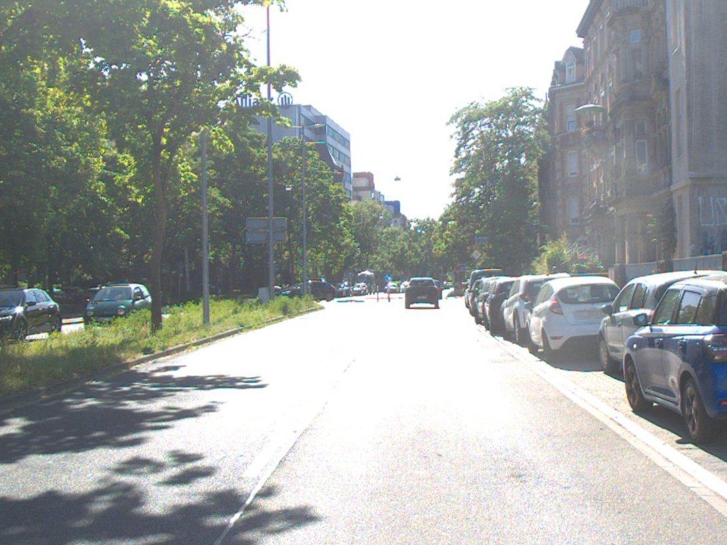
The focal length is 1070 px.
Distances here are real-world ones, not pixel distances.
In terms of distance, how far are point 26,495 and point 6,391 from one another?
580cm

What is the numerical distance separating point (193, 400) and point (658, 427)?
5.65 metres

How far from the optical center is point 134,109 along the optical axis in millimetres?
23034

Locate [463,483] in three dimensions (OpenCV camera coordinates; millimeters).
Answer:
(747, 1490, 7890)

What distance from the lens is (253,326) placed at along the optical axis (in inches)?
1245

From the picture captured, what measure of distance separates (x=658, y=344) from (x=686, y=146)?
91.0 ft

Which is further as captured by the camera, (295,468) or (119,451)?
(119,451)

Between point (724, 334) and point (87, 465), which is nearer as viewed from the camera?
point (87, 465)

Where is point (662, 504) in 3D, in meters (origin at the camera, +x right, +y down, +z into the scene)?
(2.02, 1.50, 7.12)

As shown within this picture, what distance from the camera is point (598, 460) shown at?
8.76m

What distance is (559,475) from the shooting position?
27.1 feet

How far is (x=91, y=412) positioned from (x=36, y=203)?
39.9 metres

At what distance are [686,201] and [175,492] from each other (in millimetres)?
32484

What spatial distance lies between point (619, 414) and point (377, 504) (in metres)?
5.33

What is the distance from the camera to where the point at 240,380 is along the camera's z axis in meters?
15.7

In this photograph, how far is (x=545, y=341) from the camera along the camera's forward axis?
1990 cm

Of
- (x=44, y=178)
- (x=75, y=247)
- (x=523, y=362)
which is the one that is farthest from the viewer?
(x=75, y=247)

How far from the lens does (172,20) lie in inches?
731

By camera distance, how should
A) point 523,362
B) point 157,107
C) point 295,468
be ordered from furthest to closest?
1. point 157,107
2. point 523,362
3. point 295,468

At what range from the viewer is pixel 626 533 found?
6332mm

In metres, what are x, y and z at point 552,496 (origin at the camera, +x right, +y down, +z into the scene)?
(1.34, 1.51, 7.51)

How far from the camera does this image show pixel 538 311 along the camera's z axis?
67.3ft
